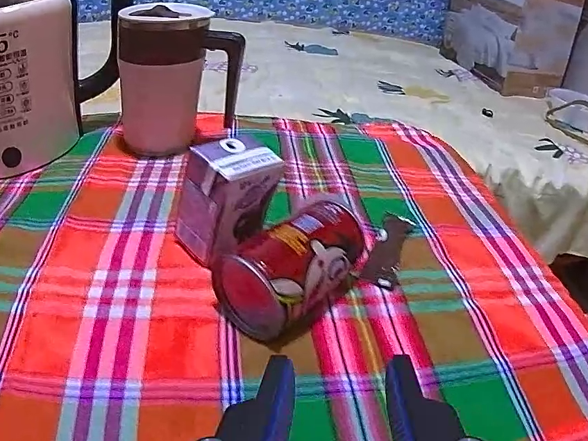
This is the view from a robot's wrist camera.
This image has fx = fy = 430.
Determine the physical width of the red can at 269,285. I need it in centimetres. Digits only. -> 4.9
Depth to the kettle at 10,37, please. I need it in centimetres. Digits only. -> 23.6
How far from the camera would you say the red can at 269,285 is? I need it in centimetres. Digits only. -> 20.5
